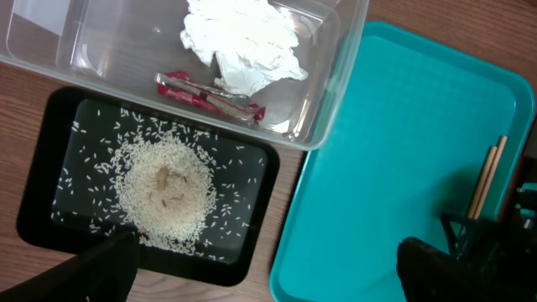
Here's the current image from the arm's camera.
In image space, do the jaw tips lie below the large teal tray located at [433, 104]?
Yes.

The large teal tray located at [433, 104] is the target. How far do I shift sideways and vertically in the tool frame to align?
0.236 m right, 0.038 m down.

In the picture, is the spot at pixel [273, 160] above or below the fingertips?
Above.

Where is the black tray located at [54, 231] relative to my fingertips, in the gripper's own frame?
0.271 m left, 0.169 m down, 0.191 m forward.

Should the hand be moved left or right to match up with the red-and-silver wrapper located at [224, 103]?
Left.

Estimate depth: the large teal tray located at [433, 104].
Approx. 0.390 m.

